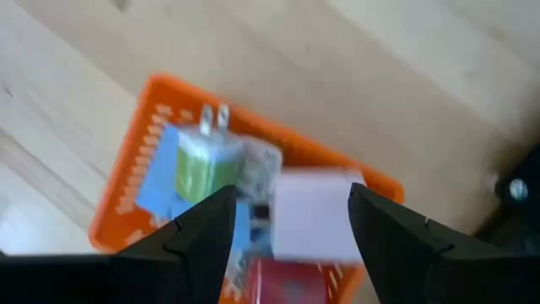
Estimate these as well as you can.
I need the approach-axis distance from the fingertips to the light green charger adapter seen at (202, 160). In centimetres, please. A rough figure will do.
Roughly 3 cm.
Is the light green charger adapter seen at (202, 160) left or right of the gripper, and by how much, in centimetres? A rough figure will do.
For the light green charger adapter seen at (202, 160): 4 cm left.
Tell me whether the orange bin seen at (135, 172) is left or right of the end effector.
From what I can see, left.
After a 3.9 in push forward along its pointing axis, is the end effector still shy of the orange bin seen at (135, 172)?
No.
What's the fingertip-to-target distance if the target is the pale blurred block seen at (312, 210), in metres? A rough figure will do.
About 0.02 m from the pale blurred block seen at (312, 210).
